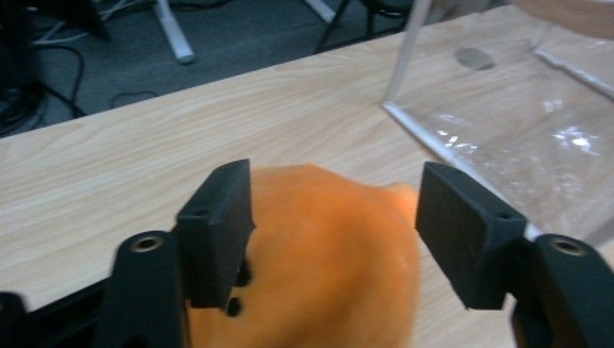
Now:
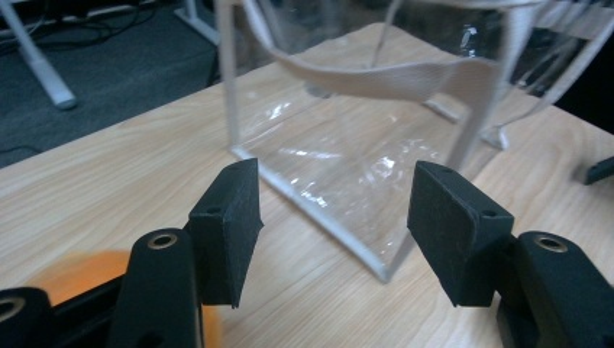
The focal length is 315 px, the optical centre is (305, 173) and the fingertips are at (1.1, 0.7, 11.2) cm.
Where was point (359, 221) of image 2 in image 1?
[530, 192]
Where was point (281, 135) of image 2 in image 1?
[435, 99]
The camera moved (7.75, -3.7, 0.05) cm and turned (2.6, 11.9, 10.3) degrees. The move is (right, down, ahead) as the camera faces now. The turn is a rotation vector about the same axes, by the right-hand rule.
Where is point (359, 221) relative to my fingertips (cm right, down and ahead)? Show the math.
In image 1: (530, 192)
Lens distortion: small
With the camera's turn undone = (530, 192) rotated by (-2.6, -11.9, -10.3) degrees = (444, 173)
Shift in x = 444 - 359 = 85 px
Pixels from centre = 444 - 305 = 139 px
Depth = (focal length * move right - pixels from centre * move ahead) / shift = (315 * 7.75 - 139 * 0.05) / 85 = (2441.25 - 6.95) / 85 = 2434.3 / 85 = 28.6 cm
Right of the camera = (x - centre x) * depth / focal length = (359 - 305) * 28.6 / 315 = 4.9 cm
Down from the camera = (y - centre y) * depth / focal length = (221 - 173) * 28.6 / 315 = 4.4 cm
Offset = (right, down, depth) - fingertips = (4.9, 4.4, 28.6) - (1.1, 0.7, 11.2) = (3.8, 3.7, 17.4) cm
Between the fingers? no
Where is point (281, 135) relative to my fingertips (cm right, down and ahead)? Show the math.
In image 1: (435, 99)
Lens distortion: small
With the camera's turn undone = (435, 99) rotated by (-2.6, -11.9, -10.3) degrees = (350, 103)
Shift in x = 350 - 281 = 69 px
Pixels from centre = 350 - 305 = 45 px
Depth = (focal length * move right - pixels from centre * move ahead) / shift = (315 * 7.75 - 45 * 0.05) / 69 = (2441.25 - 2.25) / 69 = 2439 / 69 = 35.3 cm
Right of the camera = (x - centre x) * depth / focal length = (281 - 305) * 35.3 / 315 = -2.7 cm
Down from the camera = (y - centre y) * depth / focal length = (135 - 173) * 35.3 / 315 = -4.3 cm
Offset = (right, down, depth) - fingertips = (-2.7, -4.3, 35.3) - (1.1, 0.7, 11.2) = (-3.8, -5.0, 24.1) cm
Between the fingers? no
